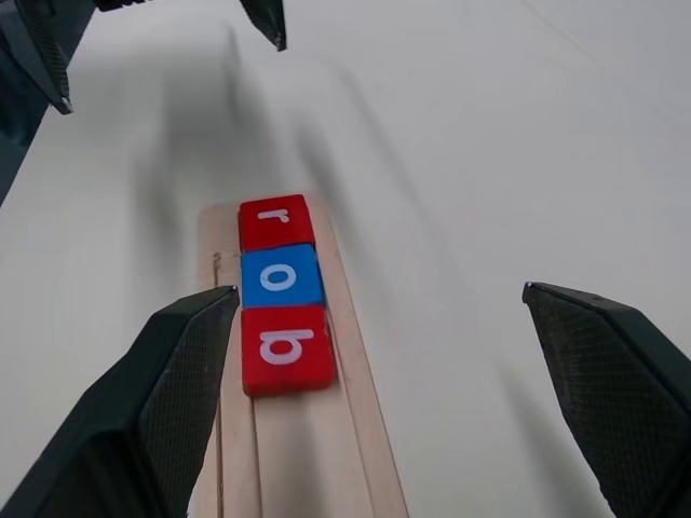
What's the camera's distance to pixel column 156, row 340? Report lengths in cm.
7.1
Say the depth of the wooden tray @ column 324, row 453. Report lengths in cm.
14.1
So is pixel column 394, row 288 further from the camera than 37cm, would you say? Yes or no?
No
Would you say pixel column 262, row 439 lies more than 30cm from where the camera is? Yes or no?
No
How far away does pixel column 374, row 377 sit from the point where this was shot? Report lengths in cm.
16.1
